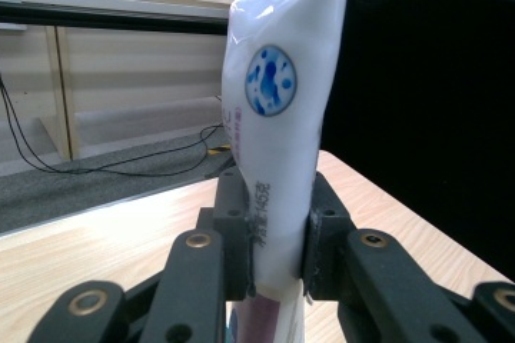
How broad is the blue round logo at pixel column 272, row 79? Reply in plain English.
Answer:
Around 1.1cm across.
Please estimate how far the tube at pixel column 275, row 143 lies from the blue round logo at pixel column 272, row 79. Reply in plain English.
Answer:
roughly 1.4cm
